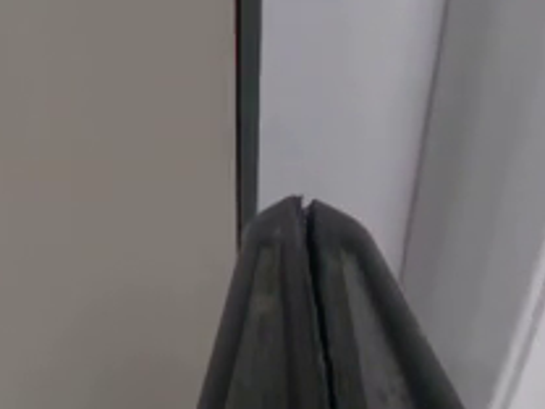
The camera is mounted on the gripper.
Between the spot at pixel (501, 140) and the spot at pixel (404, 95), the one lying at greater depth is the spot at pixel (404, 95).
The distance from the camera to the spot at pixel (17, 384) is 54.9 centimetres.
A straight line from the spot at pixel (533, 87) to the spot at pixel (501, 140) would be 5.9 centimetres long.
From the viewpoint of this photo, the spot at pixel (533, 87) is 52.3 centimetres away.
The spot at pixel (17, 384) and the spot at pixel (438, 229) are 36.5 centimetres apart.
